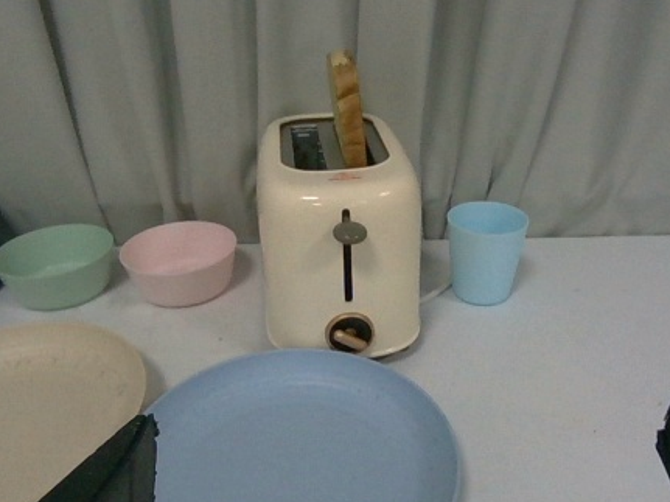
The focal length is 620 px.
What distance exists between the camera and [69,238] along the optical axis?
26.70 inches

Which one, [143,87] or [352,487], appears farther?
[143,87]

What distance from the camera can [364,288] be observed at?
1.599 ft

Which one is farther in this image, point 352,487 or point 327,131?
point 327,131

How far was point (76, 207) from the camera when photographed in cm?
69.2

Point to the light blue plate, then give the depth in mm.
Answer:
(294,476), 412 mm

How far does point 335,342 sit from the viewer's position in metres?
0.50

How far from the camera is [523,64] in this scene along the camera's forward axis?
1.993ft

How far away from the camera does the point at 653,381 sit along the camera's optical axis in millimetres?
502

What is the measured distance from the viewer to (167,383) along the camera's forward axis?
515 mm

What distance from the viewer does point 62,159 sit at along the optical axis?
0.66 meters

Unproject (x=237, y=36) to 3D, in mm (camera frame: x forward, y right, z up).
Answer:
(595, -93, 203)

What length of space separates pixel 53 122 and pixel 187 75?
0.504 feet

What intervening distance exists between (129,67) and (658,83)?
51.8cm

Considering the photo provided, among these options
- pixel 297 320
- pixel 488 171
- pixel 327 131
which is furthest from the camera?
pixel 488 171

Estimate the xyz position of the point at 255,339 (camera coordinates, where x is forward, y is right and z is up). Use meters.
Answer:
(0.565, -0.073, -0.081)

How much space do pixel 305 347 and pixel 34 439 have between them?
21.6 cm

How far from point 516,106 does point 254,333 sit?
34.7cm
